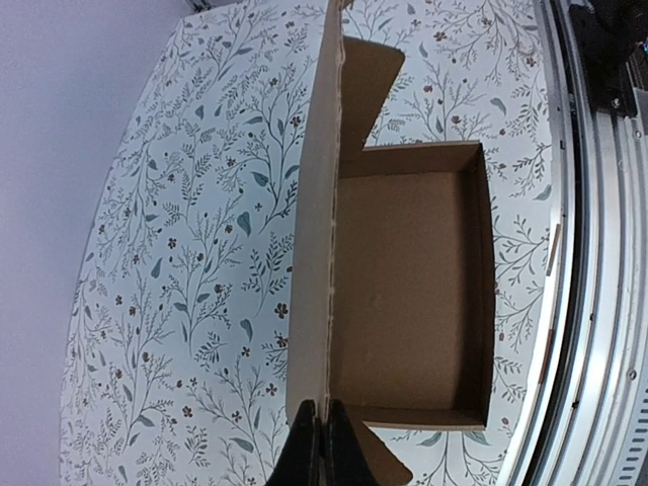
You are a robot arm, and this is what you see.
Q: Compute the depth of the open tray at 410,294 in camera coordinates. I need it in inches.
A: approximately 13.3 in
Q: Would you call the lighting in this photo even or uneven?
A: Uneven
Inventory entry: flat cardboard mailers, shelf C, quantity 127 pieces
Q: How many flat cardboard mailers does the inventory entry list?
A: The entry lists 127 pieces.
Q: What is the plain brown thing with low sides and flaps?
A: An open cardboard box
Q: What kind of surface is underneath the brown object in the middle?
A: A white surface with a leafy floral pattern
